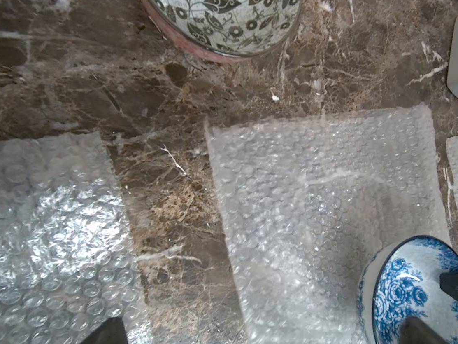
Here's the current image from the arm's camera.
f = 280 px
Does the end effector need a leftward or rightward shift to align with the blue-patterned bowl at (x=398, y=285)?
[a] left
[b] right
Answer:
[b] right
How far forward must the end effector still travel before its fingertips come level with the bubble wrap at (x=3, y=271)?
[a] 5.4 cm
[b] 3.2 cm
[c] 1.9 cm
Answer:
[a] 5.4 cm
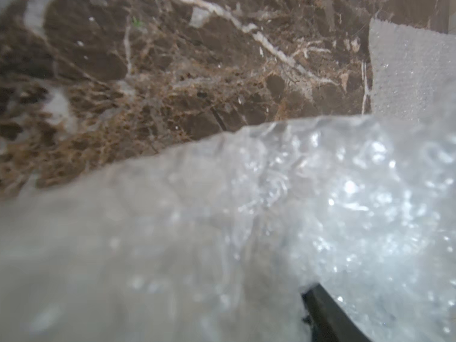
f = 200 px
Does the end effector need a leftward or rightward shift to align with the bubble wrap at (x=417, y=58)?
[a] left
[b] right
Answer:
[b] right
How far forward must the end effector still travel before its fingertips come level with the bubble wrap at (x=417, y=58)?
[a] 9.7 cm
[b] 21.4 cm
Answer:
[b] 21.4 cm
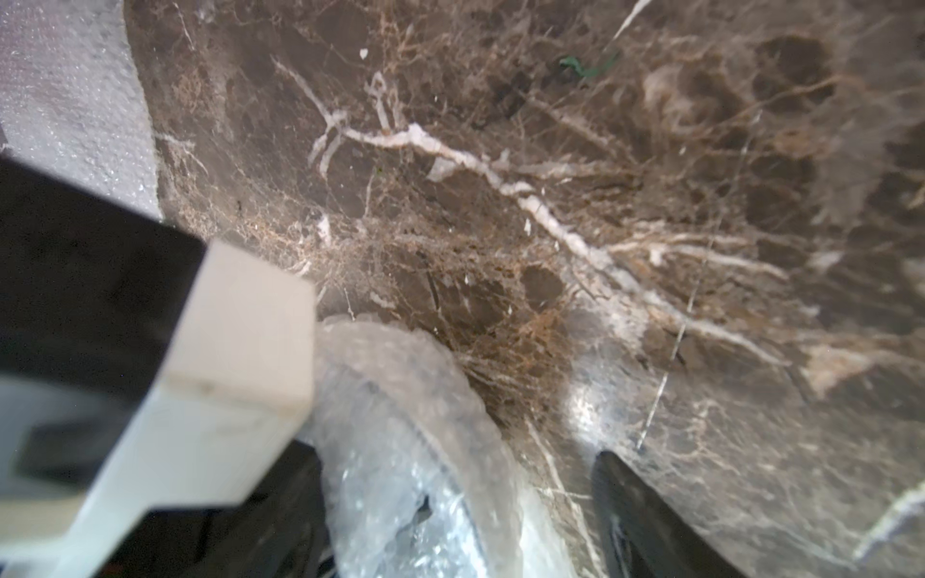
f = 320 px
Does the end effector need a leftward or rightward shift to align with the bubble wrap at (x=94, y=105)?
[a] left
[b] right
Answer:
[a] left
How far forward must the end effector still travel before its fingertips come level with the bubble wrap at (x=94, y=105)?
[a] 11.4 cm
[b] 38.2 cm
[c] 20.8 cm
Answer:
[c] 20.8 cm
